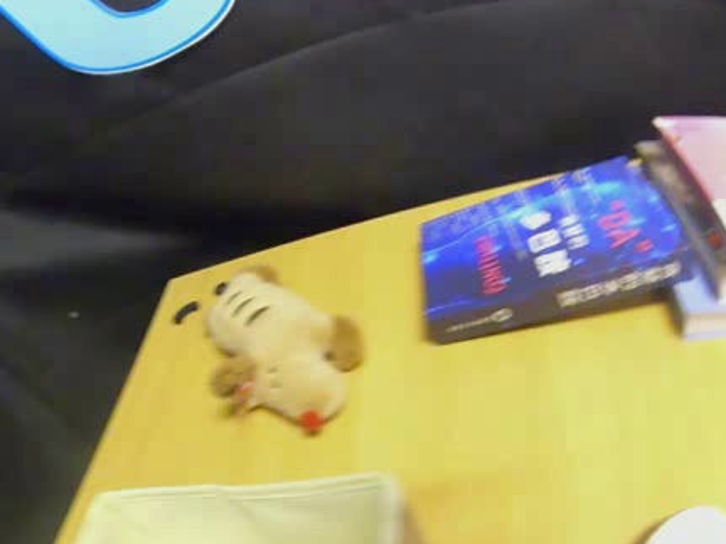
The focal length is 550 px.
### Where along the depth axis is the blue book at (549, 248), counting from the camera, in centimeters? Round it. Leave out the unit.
51

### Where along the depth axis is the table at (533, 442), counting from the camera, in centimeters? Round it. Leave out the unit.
41

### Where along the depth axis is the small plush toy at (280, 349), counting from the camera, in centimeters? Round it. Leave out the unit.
52

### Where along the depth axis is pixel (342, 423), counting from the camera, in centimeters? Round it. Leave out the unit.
49

